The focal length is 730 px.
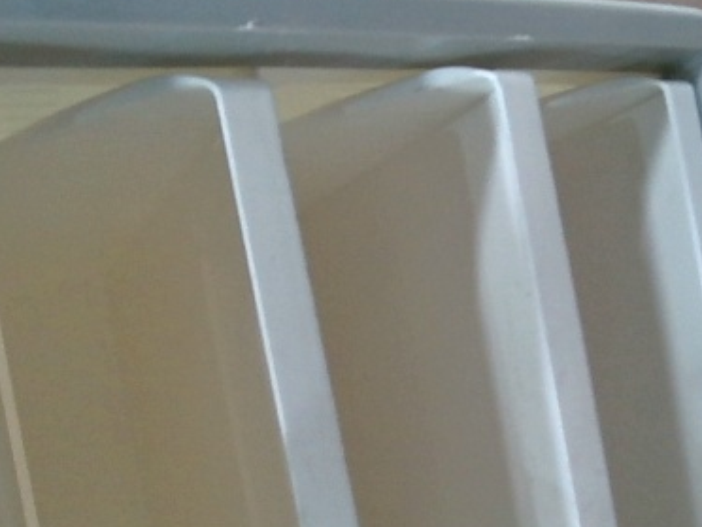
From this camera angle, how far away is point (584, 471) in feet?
0.57

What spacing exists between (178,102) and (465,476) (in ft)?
0.43

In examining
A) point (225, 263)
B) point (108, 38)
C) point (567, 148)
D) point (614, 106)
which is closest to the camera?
point (108, 38)

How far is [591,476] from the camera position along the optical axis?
17.4cm

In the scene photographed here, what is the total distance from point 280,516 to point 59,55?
100 millimetres

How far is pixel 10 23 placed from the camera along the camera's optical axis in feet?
0.45

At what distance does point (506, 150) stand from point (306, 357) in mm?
74

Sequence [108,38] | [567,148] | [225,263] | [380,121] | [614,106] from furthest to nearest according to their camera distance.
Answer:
[567,148] → [614,106] → [380,121] → [225,263] → [108,38]

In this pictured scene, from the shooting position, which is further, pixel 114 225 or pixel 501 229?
pixel 114 225

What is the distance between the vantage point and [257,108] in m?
0.16

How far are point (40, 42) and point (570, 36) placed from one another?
12.3cm

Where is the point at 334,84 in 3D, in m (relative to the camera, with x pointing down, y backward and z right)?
(-0.043, -0.180, -0.003)

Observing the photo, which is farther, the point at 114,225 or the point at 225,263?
the point at 114,225

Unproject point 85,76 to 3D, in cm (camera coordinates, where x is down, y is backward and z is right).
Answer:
(-3.7, -15.6, -5.2)

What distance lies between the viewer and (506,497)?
0.20 m

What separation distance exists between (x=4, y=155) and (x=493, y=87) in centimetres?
11.8

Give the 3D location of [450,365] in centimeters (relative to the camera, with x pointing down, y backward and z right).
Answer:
(3.0, -21.5, 3.0)

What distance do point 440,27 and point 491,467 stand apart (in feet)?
0.39

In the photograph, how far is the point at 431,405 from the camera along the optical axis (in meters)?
0.23

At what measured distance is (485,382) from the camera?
0.661ft

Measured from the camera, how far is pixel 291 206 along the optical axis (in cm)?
15.8

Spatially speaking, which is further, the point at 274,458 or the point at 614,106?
the point at 614,106

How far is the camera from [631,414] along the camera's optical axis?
241 millimetres
